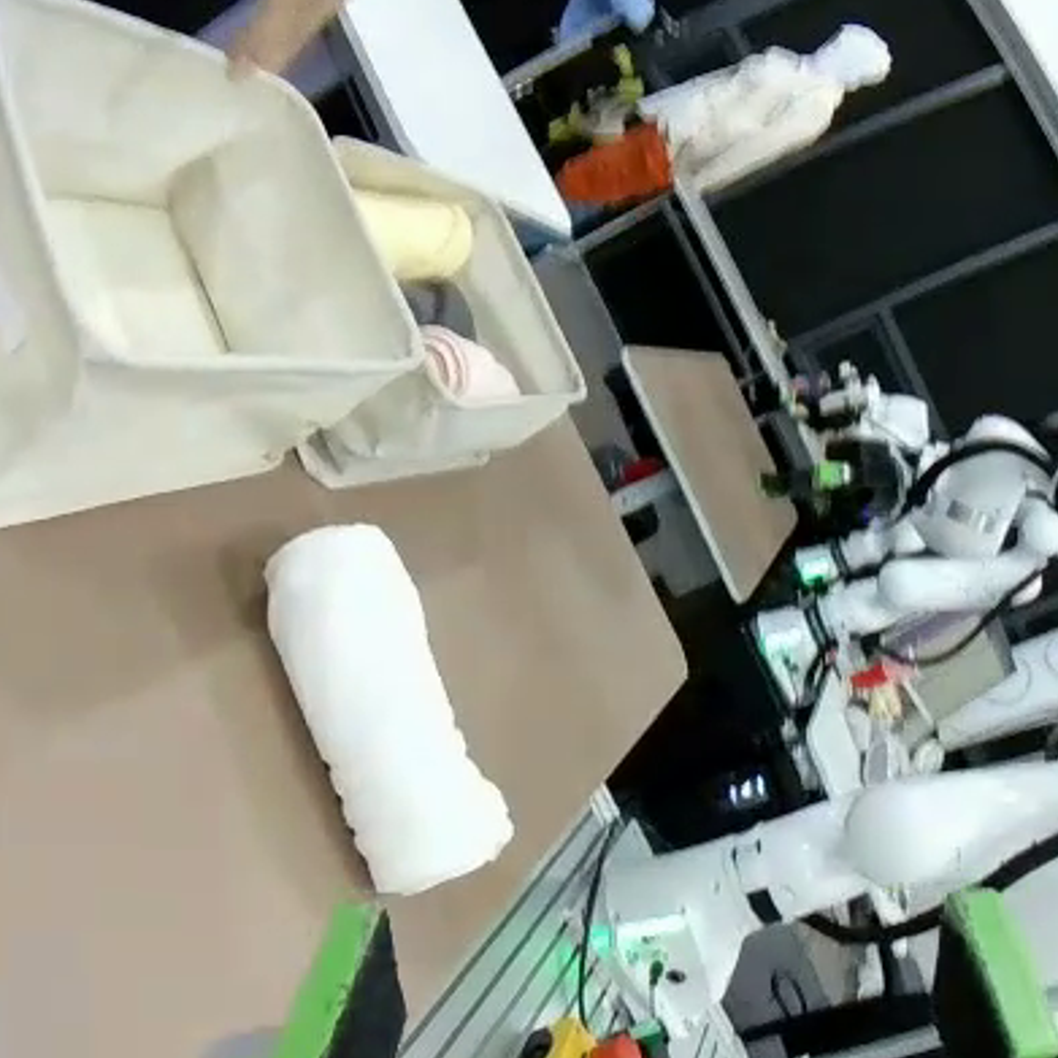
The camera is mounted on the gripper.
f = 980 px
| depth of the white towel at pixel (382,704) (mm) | 506 |
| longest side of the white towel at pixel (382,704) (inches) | 8.0 |
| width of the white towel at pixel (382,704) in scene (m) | 0.079 |
